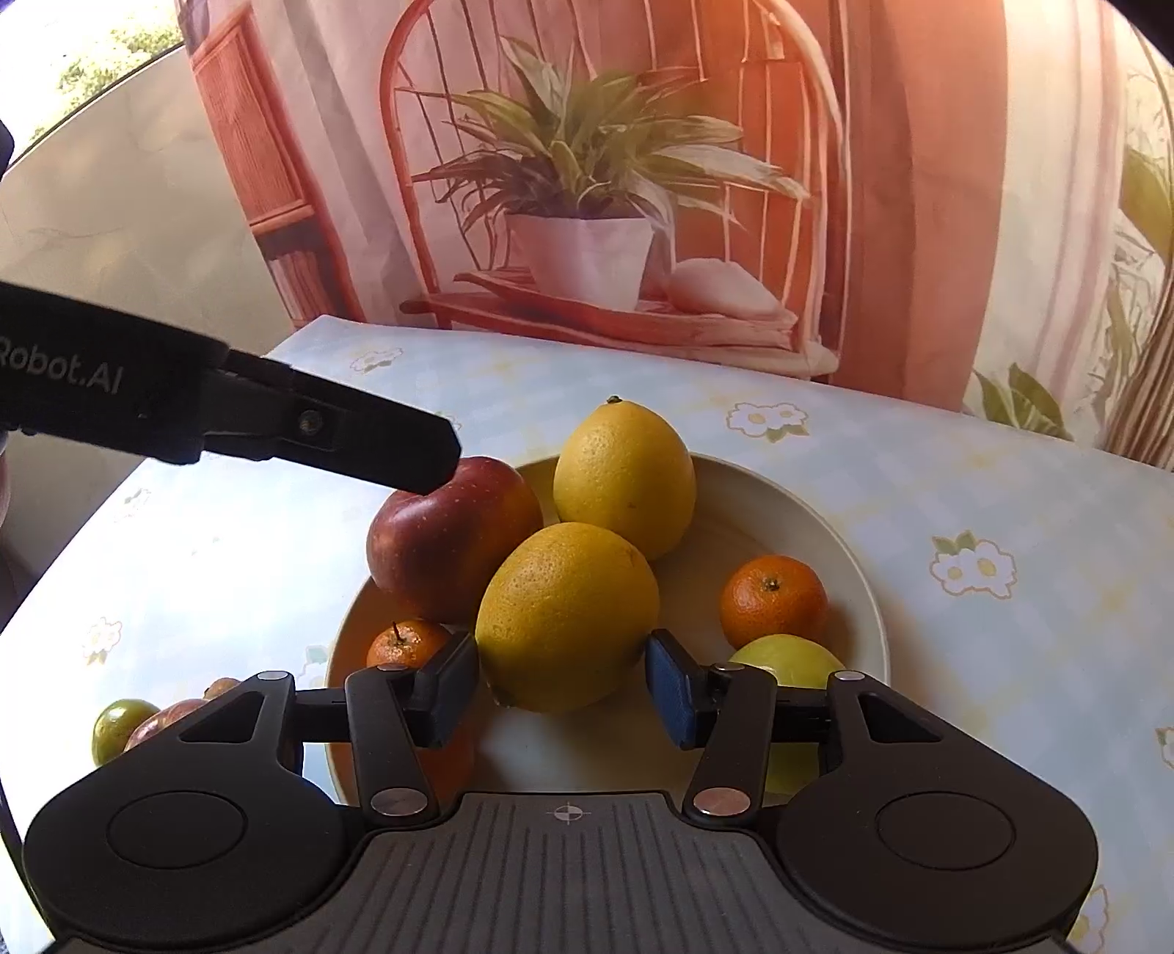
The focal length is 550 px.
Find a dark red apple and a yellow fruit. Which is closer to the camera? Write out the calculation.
Dark red apple: pixel (438, 548), depth: about 18.0 cm
Yellow fruit: pixel (569, 610), depth: about 13.3 cm
Compare the depths: 13.3 < 18.0
Answer: yellow fruit
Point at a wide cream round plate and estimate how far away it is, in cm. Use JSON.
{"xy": [605, 746], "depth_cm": 17.3}
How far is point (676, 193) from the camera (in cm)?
34.1
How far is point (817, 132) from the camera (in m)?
0.259
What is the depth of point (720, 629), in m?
0.193
